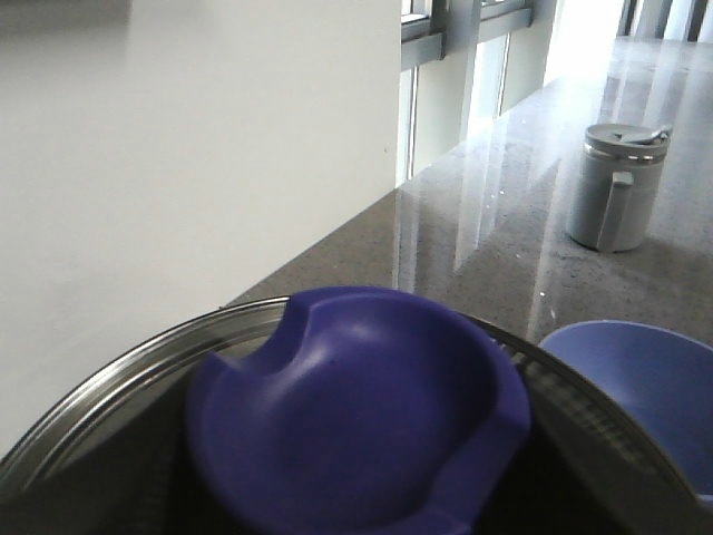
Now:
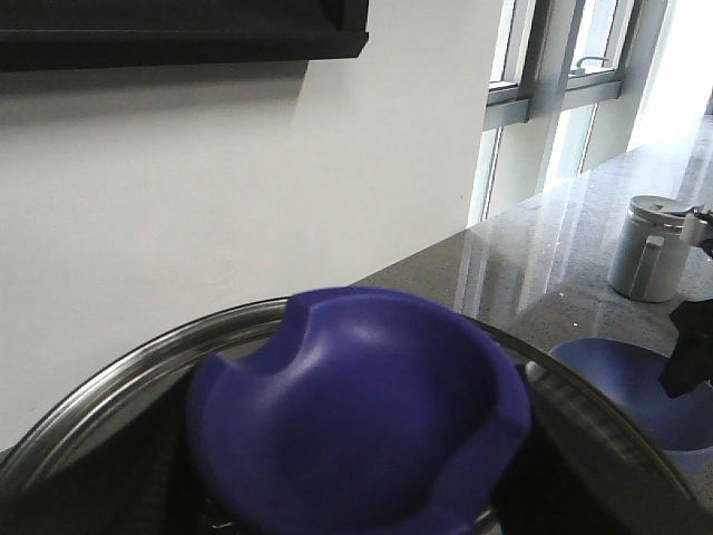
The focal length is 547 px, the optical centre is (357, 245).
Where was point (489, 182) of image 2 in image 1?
[411, 130]
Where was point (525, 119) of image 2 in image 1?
[440, 56]
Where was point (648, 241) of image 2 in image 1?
[615, 179]
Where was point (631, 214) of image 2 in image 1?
[588, 148]
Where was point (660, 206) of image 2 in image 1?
[619, 135]
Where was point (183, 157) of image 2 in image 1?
out of view
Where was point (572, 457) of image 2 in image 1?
on the gripper
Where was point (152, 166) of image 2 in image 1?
out of view
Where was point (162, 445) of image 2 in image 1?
on the gripper
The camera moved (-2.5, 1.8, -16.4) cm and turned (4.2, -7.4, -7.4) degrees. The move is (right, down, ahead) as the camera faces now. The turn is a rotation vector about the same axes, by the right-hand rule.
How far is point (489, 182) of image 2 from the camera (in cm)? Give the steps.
In image 1: (411, 130)
Lens distortion: small
Without the rotation = (411, 130) rotated by (-4.2, 7.4, 7.4) degrees = (494, 182)
Parallax in x = 494 − 489 = 5 px, too small to triangulate
Depth by eye ≈ 181.0 cm
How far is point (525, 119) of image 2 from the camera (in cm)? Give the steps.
In image 1: (440, 56)
Lens distortion: small
Without the rotation = (440, 56) rotated by (-4.2, 7.4, 7.4) degrees = (533, 112)
Parallax in x = 533 − 525 = 8 px, too small to triangulate
Depth by eye ≈ 170.8 cm
